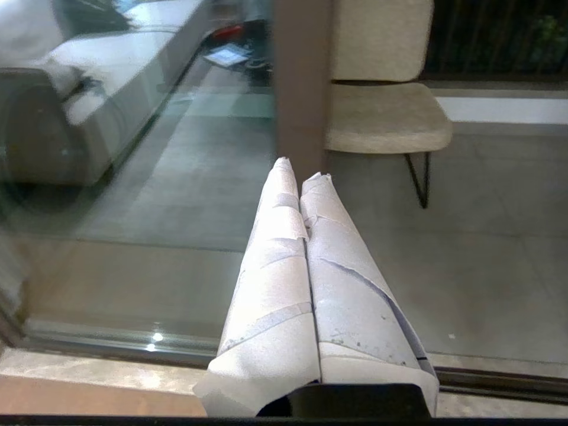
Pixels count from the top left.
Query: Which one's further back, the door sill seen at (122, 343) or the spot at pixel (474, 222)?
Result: the spot at pixel (474, 222)
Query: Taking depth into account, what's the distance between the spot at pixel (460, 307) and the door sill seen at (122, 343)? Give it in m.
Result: about 1.129 meters
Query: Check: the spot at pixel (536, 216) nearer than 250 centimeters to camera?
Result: yes
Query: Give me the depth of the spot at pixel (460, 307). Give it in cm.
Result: about 135.9 centimeters
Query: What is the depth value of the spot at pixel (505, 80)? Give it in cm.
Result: about 204.5 centimeters
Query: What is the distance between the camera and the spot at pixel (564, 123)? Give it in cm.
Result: about 211.5 centimeters
